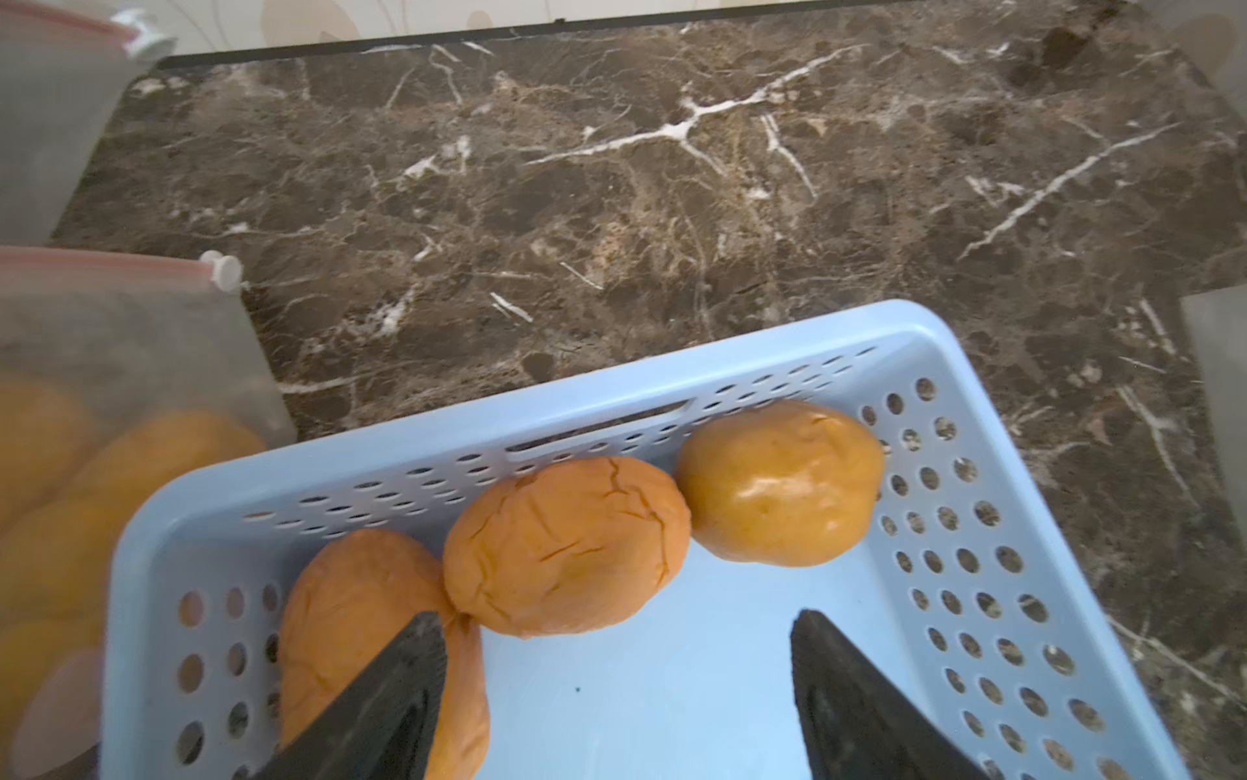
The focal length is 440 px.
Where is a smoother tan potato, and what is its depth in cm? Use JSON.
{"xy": [777, 469], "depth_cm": 15.7}
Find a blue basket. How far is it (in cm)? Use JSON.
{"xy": [958, 597], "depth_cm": 16.2}
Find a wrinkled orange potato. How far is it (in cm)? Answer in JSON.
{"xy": [370, 583], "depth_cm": 14.0}
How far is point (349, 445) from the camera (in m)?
0.121
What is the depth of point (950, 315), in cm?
26.4
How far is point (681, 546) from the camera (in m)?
0.154
